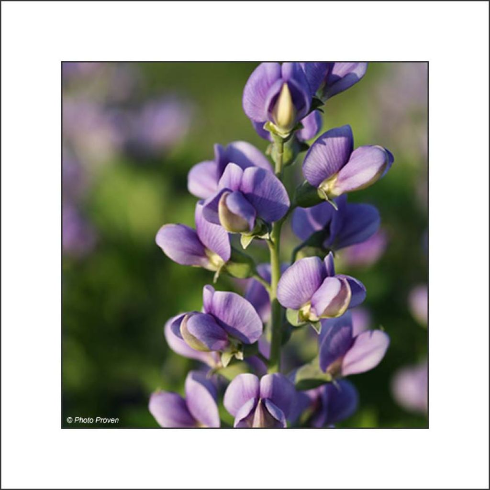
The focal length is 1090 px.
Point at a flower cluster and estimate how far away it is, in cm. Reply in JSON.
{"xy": [277, 283], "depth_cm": 31.0}
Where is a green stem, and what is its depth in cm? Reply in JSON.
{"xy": [275, 272], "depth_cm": 31.0}
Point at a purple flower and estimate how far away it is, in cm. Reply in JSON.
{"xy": [344, 163], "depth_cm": 30.2}
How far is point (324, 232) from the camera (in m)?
0.318
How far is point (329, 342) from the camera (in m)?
0.316
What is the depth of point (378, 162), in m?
0.294
